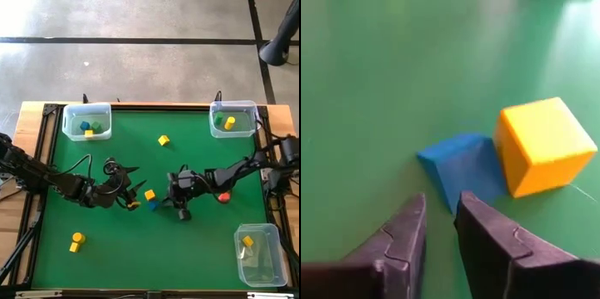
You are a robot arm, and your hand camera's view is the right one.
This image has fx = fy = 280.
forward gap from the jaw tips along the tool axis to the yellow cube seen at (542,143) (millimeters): 9
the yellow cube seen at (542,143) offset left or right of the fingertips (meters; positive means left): -0.038
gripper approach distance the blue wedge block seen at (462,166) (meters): 0.021
